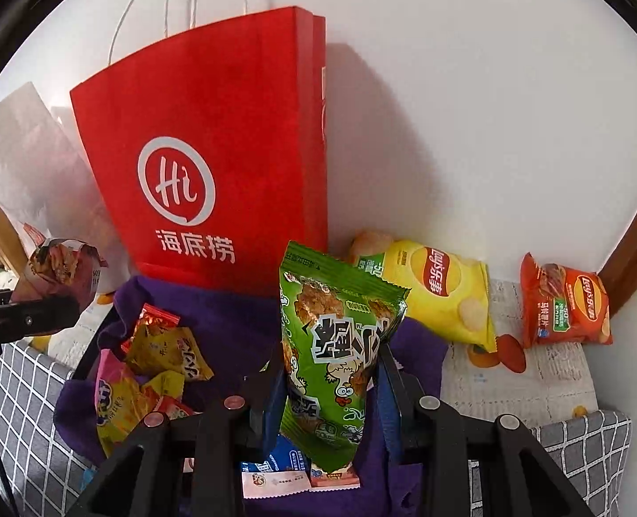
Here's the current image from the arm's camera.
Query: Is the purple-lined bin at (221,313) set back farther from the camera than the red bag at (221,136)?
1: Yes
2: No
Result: 1
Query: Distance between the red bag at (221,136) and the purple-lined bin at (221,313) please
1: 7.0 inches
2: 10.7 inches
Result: 1
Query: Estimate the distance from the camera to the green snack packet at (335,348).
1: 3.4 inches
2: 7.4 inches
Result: 1
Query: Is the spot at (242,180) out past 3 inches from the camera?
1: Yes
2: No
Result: 1
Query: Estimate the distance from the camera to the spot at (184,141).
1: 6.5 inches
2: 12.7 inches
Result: 1
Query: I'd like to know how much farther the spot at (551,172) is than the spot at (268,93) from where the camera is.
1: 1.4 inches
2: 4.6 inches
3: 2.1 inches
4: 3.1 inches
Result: 4
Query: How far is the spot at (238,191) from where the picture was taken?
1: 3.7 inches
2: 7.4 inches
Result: 2
